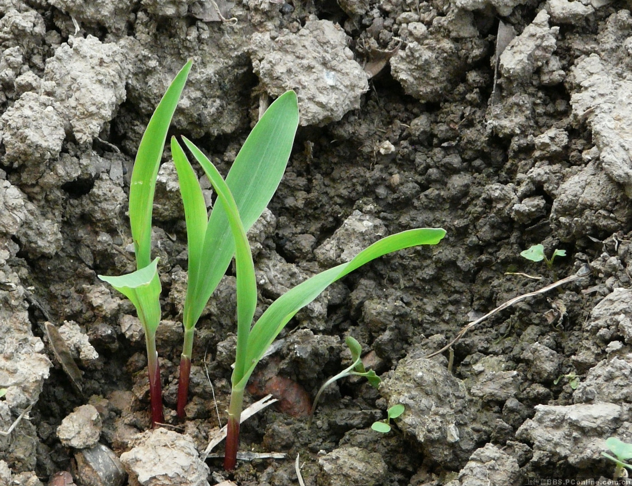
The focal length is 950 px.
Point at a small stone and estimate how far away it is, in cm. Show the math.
Location: (80, 428)
Opposite edges: (62, 443), (98, 412)
Size in pixels = √((98 - 62)² + (443 - 412)²) = 48 px
Physical size ≈ 1.4 cm
Distance from the camera = focal length × physical size / size in pixels = 950 × 1.4 / 48 = 27.7 cm
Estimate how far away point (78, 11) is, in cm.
33.3
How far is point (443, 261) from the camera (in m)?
0.330
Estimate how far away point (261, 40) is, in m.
0.345
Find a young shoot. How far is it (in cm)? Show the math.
Location: (141, 235)
Opposite edges: (151, 425), (189, 60)
Size in pixels = √((189 - 151)² + (425 - 60)²) = 367 px
Physical size ≈ 10.6 cm
Distance from the camera = focal length × physical size / size in pixels = 950 × 10.6 / 367 = 27.4 cm
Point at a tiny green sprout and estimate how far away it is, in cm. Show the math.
Location: (349, 371)
Opposite edges: (309, 415), (361, 354)
Size in pixels = √((361 - 309)² + (415 - 354)²) = 80 px
Physical size ≈ 2.5 cm
Distance from the camera = focal length × physical size / size in pixels = 950 × 2.5 / 80 = 29.7 cm
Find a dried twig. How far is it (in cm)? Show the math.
Location: (505, 307)
Opposite edges: (424, 356), (586, 273)
Size in pixels = √((586 - 424)² + (356 - 273)²) = 182 px
Physical size ≈ 5.8 cm
Distance from the camera = focal length × physical size / size in pixels = 950 × 5.8 / 182 = 30.3 cm
